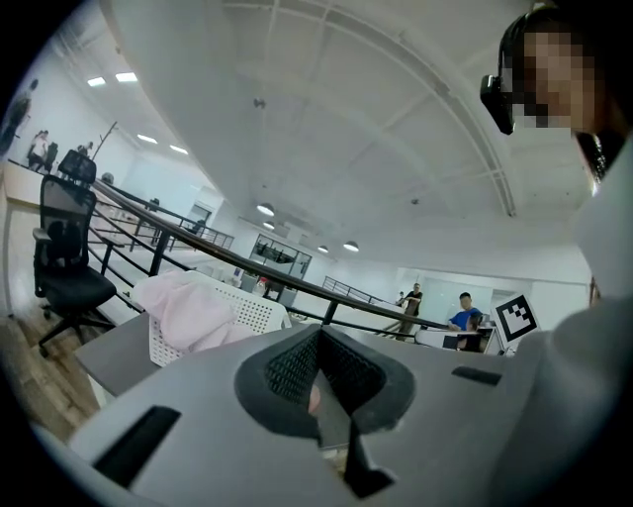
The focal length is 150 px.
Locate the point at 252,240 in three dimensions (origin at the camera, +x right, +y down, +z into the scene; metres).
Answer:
(-3.184, -0.537, 6.870)

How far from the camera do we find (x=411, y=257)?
12.984ft

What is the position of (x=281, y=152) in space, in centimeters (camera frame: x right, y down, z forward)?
(-95.7, -252.1, 338.4)

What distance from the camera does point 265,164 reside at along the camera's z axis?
12.982ft

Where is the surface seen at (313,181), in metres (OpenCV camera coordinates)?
(-0.165, -2.011, 4.096)

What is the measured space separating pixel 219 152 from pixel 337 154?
2.695 meters

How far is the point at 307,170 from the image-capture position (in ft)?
12.357

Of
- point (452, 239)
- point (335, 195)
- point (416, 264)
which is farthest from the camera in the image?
point (335, 195)

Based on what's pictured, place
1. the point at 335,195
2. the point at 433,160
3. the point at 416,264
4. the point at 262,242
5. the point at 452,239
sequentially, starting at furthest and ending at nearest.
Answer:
1. the point at 262,242
2. the point at 335,195
3. the point at 416,264
4. the point at 452,239
5. the point at 433,160

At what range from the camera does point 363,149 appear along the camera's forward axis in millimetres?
2592

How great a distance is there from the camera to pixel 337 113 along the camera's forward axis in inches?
80.61

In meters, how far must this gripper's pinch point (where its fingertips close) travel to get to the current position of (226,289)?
0.498

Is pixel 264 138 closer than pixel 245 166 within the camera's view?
Yes

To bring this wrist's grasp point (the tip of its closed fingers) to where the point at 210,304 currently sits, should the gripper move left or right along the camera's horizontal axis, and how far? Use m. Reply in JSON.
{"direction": "left", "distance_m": 0.226}

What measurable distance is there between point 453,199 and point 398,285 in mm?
3120

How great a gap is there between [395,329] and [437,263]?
2.004 meters

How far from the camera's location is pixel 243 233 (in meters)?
6.760

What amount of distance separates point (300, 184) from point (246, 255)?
14.322 feet

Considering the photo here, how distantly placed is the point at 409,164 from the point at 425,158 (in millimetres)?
341

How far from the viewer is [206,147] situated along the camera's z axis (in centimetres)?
221.7

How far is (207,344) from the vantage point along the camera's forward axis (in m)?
0.246

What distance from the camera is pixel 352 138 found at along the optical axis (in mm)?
2445

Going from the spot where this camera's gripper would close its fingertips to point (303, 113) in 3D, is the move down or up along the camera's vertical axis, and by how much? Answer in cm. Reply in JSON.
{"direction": "up", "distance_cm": 265.1}

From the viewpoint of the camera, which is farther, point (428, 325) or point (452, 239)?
point (452, 239)

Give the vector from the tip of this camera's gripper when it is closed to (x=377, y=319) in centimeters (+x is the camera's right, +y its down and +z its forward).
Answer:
(134.0, 151.7, 304.2)

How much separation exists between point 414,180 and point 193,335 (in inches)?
149.29

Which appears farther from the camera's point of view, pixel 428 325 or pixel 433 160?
pixel 433 160
